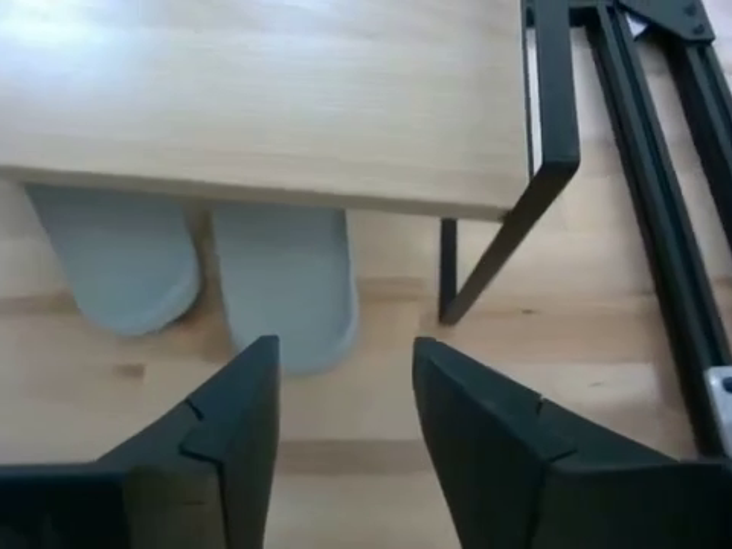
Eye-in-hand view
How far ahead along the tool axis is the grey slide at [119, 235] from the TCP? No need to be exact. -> roughly 21 centimetres
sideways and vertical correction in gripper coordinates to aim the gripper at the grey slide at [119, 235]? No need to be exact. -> 13 centimetres left and 3 centimetres down
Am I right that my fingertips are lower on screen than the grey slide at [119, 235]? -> yes
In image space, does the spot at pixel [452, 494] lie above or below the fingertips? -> below
